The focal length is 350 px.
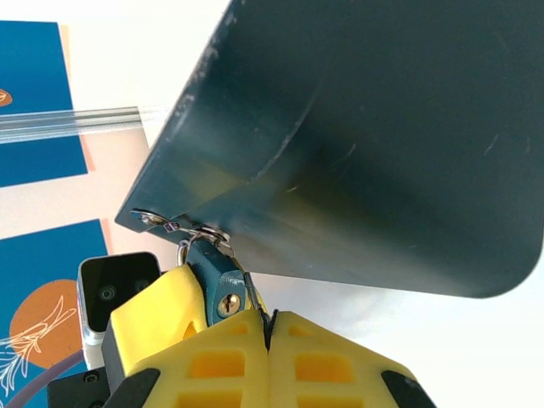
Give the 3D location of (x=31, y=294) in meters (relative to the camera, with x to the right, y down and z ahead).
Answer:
(-0.461, 0.173, 0.654)

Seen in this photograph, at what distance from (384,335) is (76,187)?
2.426ft

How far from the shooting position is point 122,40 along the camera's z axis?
0.630m

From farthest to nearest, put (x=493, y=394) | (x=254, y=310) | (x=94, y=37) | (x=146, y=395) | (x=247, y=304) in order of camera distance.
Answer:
(x=94, y=37)
(x=493, y=394)
(x=247, y=304)
(x=254, y=310)
(x=146, y=395)

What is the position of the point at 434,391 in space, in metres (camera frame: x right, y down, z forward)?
(0.091, 0.104, 0.194)

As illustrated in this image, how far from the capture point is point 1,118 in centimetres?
71.3

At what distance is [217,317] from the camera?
108 millimetres

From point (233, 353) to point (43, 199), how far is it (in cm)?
80.3

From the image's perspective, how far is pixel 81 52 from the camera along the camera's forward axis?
0.625 metres

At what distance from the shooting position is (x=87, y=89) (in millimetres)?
722

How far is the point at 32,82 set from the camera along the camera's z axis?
65.5 centimetres

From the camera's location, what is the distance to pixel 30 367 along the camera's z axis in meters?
0.614

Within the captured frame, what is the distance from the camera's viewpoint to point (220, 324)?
0.268 ft

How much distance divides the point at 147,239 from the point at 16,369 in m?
0.325

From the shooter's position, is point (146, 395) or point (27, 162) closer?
point (146, 395)

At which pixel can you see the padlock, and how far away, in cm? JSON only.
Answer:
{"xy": [221, 284], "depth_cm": 10.7}

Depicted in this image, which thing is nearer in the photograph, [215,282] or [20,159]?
[215,282]

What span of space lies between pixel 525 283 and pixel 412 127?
11.5 centimetres

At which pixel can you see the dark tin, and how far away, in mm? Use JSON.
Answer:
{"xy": [383, 126], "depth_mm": 66}
